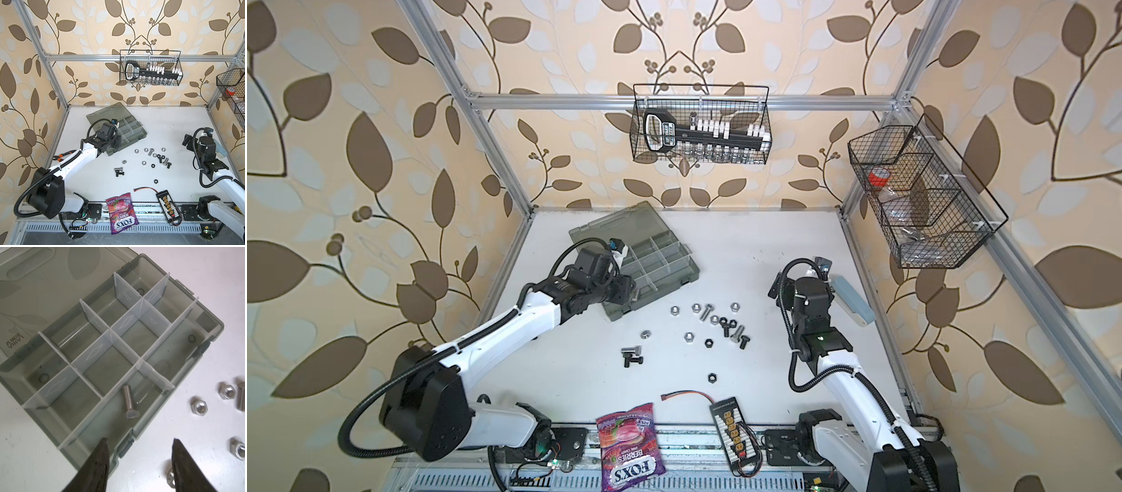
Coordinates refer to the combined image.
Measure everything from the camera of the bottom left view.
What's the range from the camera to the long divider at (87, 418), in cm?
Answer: Roughly 18.0 cm from the viewpoint.
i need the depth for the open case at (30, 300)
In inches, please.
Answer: It's about 10.9 in away.
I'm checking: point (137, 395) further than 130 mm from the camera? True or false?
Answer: True.
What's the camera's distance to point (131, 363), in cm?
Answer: Estimated at 24.4 cm.
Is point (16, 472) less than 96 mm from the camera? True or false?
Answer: False.
